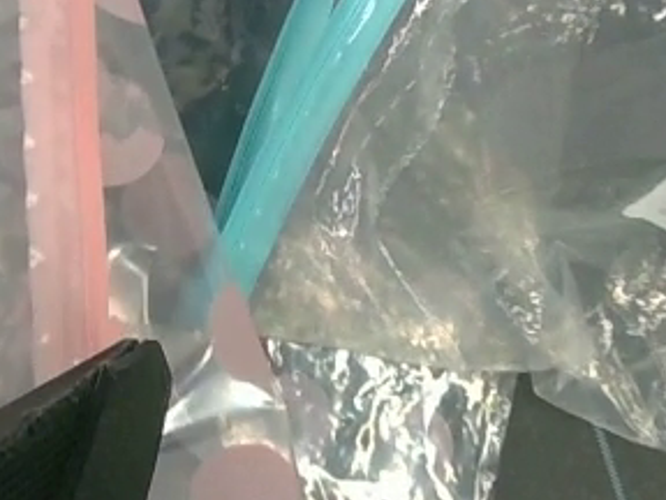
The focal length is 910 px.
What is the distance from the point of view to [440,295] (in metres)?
0.268

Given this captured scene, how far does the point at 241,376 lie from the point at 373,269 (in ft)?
0.191

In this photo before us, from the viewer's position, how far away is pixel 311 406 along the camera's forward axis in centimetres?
24.8

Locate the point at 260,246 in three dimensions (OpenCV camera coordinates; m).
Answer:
(-0.018, -0.001, 0.230)

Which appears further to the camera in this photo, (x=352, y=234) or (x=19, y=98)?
(x=352, y=234)

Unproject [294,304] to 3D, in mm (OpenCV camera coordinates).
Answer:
(-10, 15, 248)

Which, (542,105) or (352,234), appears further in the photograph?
(352,234)

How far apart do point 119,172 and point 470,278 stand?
0.111 metres

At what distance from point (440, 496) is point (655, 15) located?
145 millimetres

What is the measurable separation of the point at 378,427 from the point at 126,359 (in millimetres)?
130

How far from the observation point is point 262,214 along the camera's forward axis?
227mm

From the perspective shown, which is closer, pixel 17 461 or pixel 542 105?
pixel 17 461

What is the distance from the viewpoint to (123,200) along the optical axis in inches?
8.30

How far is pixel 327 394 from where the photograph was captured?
9.85 inches

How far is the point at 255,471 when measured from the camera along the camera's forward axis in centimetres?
21.3

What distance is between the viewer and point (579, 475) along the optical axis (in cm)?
28.3

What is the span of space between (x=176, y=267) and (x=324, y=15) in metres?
0.069

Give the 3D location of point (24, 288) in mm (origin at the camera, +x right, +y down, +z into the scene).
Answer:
(-63, 8, 196)

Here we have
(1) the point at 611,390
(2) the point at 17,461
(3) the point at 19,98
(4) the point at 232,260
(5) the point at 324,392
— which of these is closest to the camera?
(2) the point at 17,461

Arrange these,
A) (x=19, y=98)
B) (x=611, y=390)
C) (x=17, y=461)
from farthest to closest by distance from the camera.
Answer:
1. (x=611, y=390)
2. (x=19, y=98)
3. (x=17, y=461)

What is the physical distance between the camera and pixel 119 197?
0.689 ft

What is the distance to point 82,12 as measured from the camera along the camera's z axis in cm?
21.1

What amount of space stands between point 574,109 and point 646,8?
3.0cm
